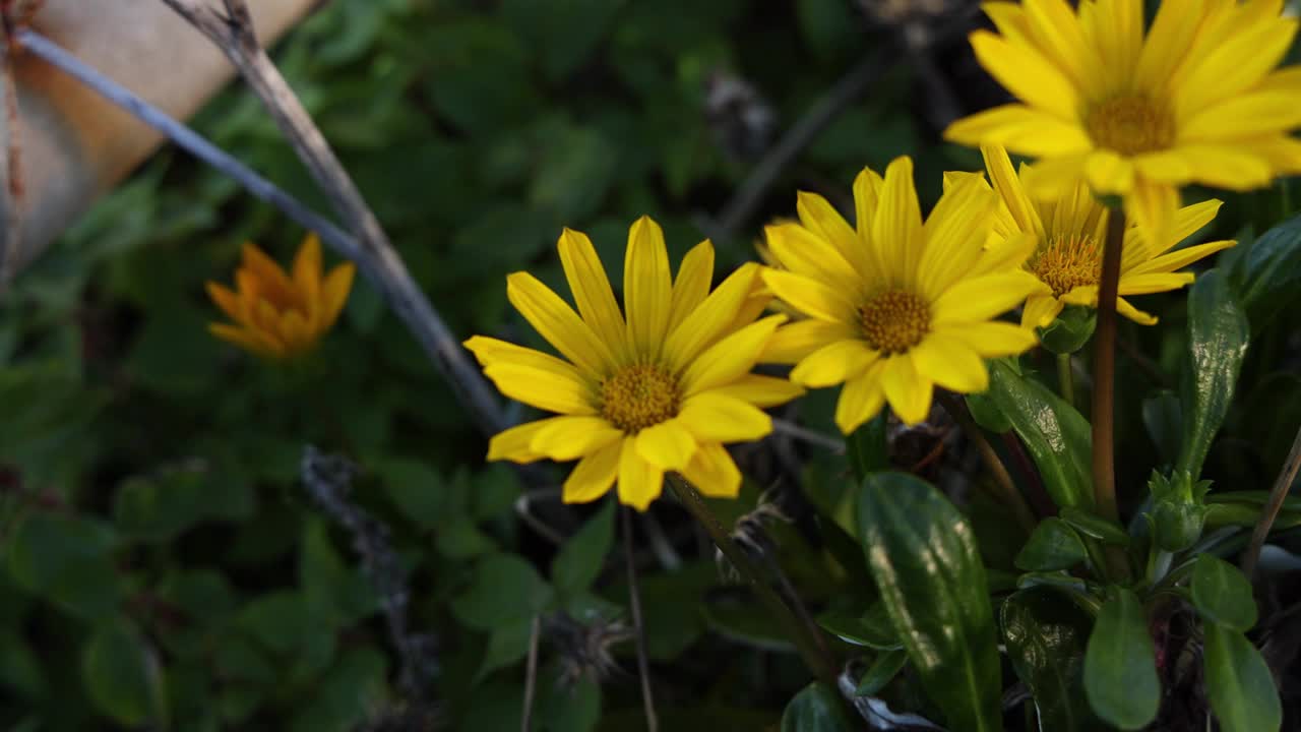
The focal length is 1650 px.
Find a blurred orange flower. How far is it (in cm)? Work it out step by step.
Location: (282, 301)
Endpoints: (208, 328), (354, 272)
Size in the image = √((354 − 208)² + (328 − 272)²) = 156 px
True size ≈ 4.6 cm
Distance = focal length × true size ÷ size in the image = 1650 × 4.6 ÷ 156 = 48.7 cm
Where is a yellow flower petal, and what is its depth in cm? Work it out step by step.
Location: (646, 287)
Endpoints: (645, 217), (648, 356)
Size in the image = √((648 − 645)² + (356 − 217)²) = 139 px
True size ≈ 2.9 cm
Distance = focal length × true size ÷ size in the image = 1650 × 2.9 ÷ 139 = 34.4 cm
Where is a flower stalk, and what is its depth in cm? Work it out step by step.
Location: (757, 583)
Endpoints: (672, 473), (832, 686)
Size in the image = √((832 − 672)² + (686 − 473)²) = 266 px
True size ≈ 5.8 cm
Distance = focal length × true size ÷ size in the image = 1650 × 5.8 ÷ 266 = 36.0 cm
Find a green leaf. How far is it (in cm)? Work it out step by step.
Location: (934, 596)
Endpoints: (887, 473), (984, 728)
Size in the image = √((984 − 887)² + (728 − 473)²) = 273 px
True size ≈ 5.4 cm
Distance = focal length × true size ÷ size in the image = 1650 × 5.4 ÷ 273 = 32.6 cm
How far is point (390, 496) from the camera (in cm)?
46.0
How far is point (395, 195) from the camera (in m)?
0.569
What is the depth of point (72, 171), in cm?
46.4
